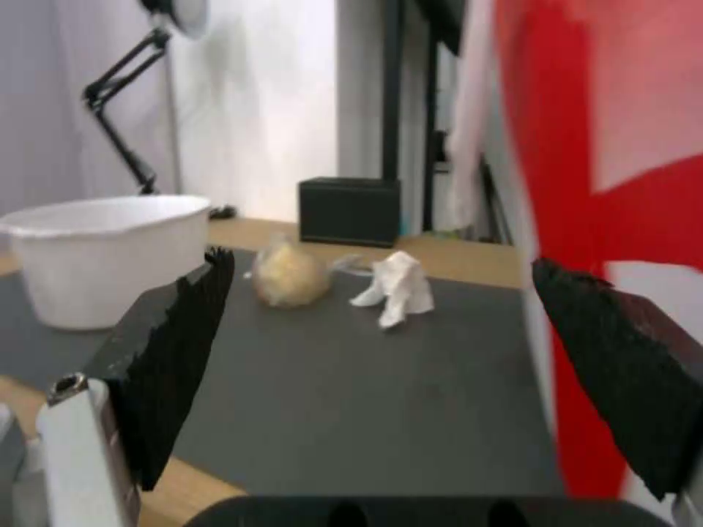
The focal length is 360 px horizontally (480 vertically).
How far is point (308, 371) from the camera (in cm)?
35.4
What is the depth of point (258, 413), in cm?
30.3
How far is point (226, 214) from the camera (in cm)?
99.5
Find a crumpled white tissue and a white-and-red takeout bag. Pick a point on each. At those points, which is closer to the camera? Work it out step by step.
Crumpled white tissue: at (395, 288), depth ≈ 41.9 cm
White-and-red takeout bag: at (608, 146), depth ≈ 13.5 cm
Comparison: 13.5 < 41.9
Answer: white-and-red takeout bag
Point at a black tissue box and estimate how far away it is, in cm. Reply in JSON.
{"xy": [349, 209], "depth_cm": 70.7}
